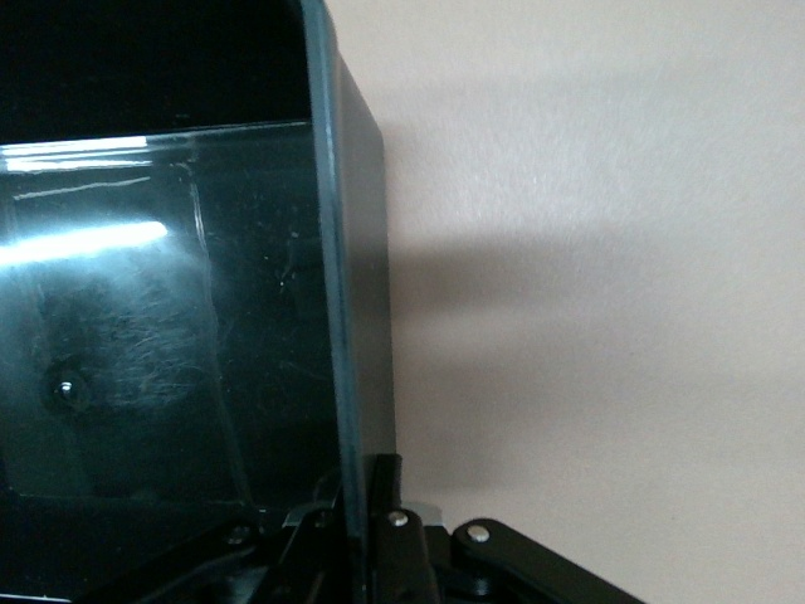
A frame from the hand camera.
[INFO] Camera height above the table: 209 millimeters
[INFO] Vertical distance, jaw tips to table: 59 millimeters
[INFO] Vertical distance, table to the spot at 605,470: 0 millimeters
